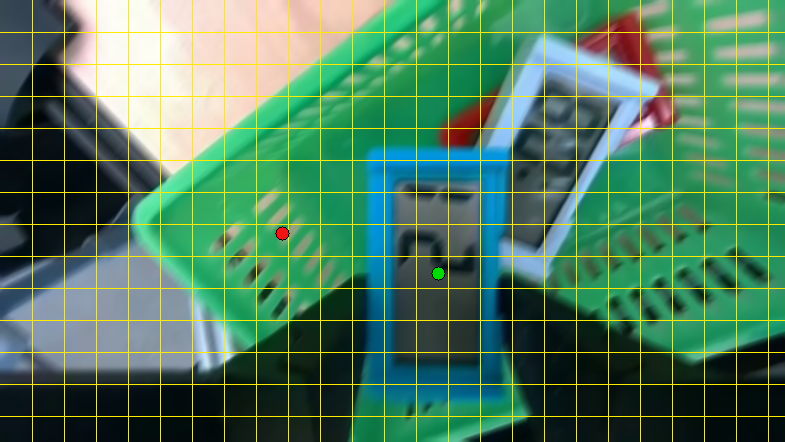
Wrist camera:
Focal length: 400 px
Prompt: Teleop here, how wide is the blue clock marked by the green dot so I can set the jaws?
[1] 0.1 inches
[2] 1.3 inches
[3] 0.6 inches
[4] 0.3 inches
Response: [2] 1.3 inches

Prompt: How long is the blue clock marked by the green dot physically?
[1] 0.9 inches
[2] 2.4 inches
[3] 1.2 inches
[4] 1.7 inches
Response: [2] 2.4 inches

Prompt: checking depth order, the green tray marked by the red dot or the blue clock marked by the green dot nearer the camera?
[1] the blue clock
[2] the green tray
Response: [1] the blue clock

